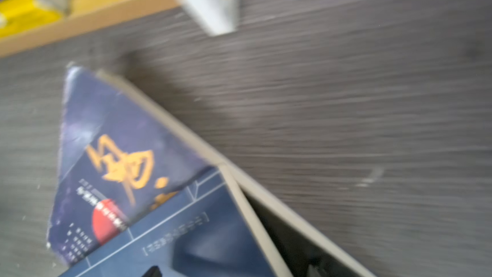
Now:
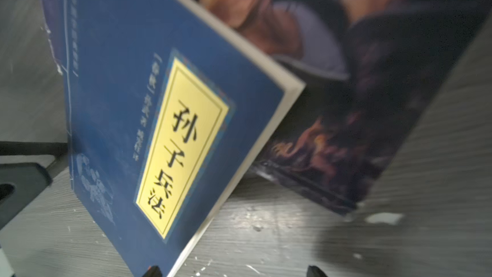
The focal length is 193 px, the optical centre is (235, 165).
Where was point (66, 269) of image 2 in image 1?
out of view
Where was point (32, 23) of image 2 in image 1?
[31, 176]
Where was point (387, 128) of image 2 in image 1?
out of view
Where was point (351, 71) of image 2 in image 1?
out of view
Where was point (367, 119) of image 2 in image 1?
out of view
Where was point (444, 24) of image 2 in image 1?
out of view
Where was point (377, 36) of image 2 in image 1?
out of view
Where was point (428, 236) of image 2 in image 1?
out of view
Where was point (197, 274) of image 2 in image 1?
out of view
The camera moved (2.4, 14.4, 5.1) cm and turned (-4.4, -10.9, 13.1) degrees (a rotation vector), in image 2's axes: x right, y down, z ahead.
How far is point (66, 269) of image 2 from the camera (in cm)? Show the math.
In image 1: out of view, so can't triangulate
Depth by eye ≈ 28.8 cm
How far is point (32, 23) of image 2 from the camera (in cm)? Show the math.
In image 1: (31, 176)
Lens distortion: small, but non-square pixels can throw off triangulation
Depth by eye ≈ 16.1 cm
